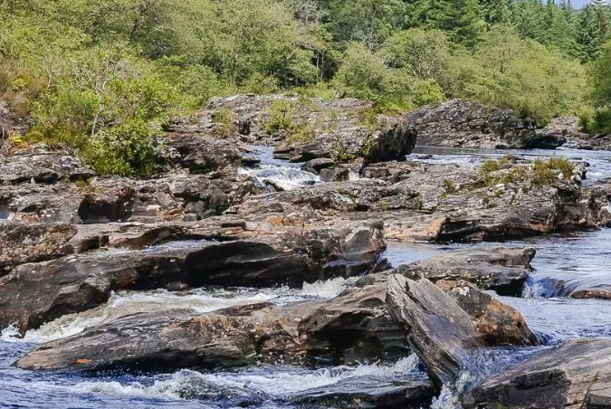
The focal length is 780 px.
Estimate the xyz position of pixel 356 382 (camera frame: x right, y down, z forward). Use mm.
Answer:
(809, 2827, 12341)

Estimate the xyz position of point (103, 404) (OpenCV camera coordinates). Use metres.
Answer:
(-3.00, 3.03, 12.20)

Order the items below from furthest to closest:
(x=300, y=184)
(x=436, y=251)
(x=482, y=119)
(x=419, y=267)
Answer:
1. (x=482, y=119)
2. (x=300, y=184)
3. (x=436, y=251)
4. (x=419, y=267)

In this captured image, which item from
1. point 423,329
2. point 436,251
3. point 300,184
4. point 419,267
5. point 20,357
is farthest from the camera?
point 300,184

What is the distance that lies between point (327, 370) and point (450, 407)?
2935 mm

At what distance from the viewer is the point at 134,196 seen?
2777cm

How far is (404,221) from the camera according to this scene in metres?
29.2

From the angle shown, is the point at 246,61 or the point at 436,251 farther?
the point at 246,61

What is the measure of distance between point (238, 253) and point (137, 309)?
3215 mm

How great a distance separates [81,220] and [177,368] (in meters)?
13.0

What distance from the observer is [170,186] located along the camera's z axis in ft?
98.5

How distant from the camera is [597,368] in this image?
9.68 meters

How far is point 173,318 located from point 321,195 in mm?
18006

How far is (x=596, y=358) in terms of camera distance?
10.1m

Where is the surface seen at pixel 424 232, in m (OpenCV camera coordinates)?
(4.30, 1.00, 28.02)

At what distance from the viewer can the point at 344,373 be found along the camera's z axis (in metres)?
13.5

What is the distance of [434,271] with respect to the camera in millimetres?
18300

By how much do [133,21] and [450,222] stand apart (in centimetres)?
4642

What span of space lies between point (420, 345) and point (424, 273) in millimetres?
6016

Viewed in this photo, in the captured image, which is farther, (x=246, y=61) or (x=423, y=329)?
(x=246, y=61)

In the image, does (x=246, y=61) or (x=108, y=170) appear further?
(x=246, y=61)

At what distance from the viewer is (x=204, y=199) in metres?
29.9

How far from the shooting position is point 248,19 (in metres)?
78.6
